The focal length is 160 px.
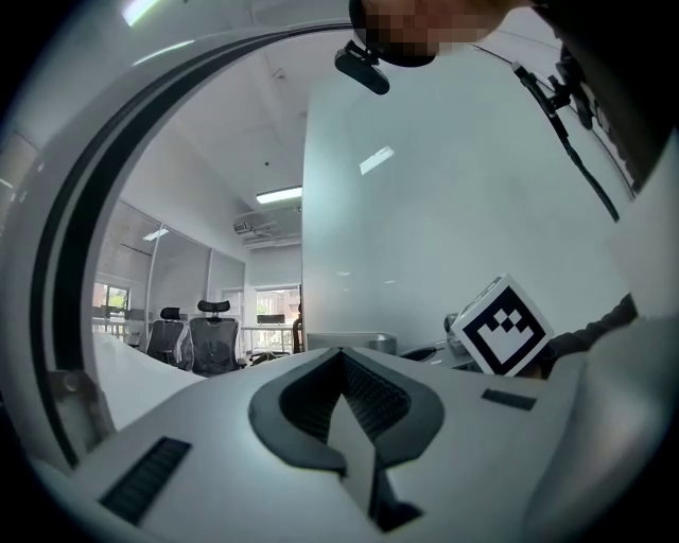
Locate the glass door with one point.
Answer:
[446, 213]

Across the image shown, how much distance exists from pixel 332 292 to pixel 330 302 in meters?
0.022

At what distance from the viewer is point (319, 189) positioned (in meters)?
0.369

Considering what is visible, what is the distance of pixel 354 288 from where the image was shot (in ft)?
1.020

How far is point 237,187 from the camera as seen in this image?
298.2cm

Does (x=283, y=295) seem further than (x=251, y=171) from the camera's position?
Yes

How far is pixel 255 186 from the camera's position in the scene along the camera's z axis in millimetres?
3066

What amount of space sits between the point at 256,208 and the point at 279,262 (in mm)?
1580

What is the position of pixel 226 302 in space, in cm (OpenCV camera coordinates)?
(-128.3, 35.5, 156.7)

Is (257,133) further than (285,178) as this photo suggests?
No

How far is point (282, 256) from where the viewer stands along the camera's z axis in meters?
4.218

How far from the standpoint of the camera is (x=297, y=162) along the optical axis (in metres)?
2.624

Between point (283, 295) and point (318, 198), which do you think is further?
point (283, 295)

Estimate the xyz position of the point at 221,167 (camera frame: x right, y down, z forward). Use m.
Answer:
(-2.348, -2.062, 2.388)

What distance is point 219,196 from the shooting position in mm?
2941

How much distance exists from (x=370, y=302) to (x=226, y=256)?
4.086 metres

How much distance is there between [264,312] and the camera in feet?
13.246

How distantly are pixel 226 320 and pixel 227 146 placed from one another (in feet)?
9.348
